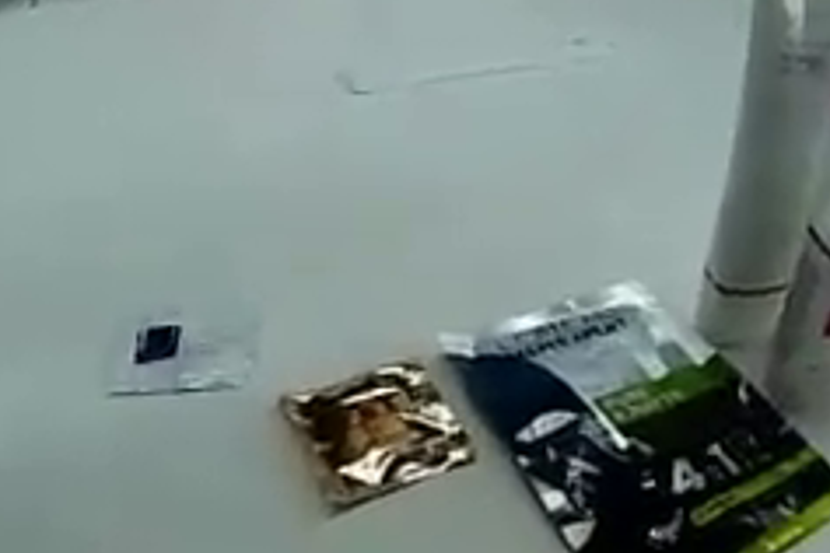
Tell me how wide the gold foil packet near (383, 432) is. Tell me briefly.
Answer:
5.9 cm
So how far away from us is the gold foil packet near (383, 432) in this picture? Tell me briefly.
Answer:
29.5 cm, roughly.
